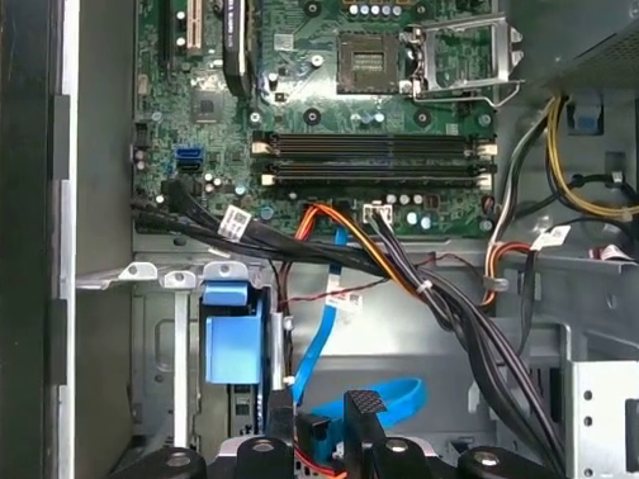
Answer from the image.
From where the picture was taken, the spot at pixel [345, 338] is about 360 mm away.
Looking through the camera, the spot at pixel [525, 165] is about 358 mm away.
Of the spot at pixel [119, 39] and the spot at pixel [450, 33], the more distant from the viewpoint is the spot at pixel [450, 33].
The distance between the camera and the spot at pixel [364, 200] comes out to 333 mm.
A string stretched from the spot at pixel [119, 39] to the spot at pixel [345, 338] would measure 246 mm.
